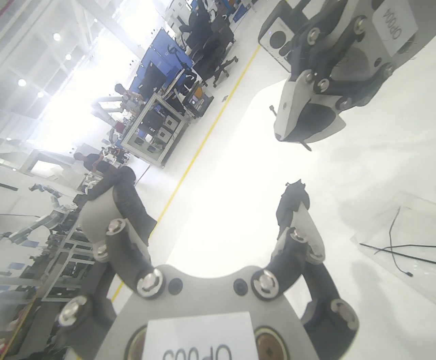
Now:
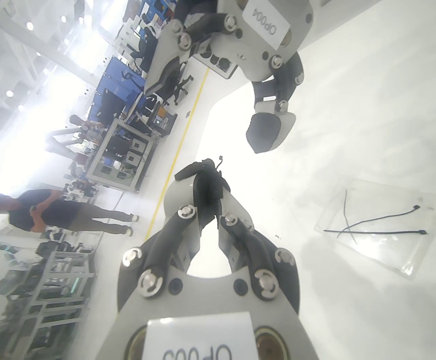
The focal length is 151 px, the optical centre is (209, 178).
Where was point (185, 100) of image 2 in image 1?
[225, 83]
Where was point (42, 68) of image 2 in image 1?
[96, 34]
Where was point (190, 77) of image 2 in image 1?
[234, 58]
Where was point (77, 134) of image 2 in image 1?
[118, 103]
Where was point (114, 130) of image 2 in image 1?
[151, 104]
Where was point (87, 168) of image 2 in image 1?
[123, 137]
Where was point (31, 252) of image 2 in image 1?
[69, 200]
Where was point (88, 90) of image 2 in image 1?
[133, 61]
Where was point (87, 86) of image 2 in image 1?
[132, 57]
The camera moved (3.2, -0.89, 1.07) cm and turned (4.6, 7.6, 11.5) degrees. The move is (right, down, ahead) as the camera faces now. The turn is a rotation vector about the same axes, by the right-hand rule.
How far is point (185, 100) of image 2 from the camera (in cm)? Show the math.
In image 1: (225, 83)
Lens distortion: small
Without the rotation = (225, 83) rotated by (-4.6, -7.6, -11.5) degrees = (188, 100)
Shift in x = 188 - 185 = 3 px, too small to triangulate
Estimated depth ≈ 306.0 cm
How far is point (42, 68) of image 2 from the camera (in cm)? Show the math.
In image 1: (96, 34)
Lens distortion: small
Without the rotation = (96, 34) rotated by (-4.6, -7.6, -11.5) degrees = (42, 67)
Shift in y = 67 - 68 = -1 px, too small to triangulate
Estimated depth ≈ 419.8 cm
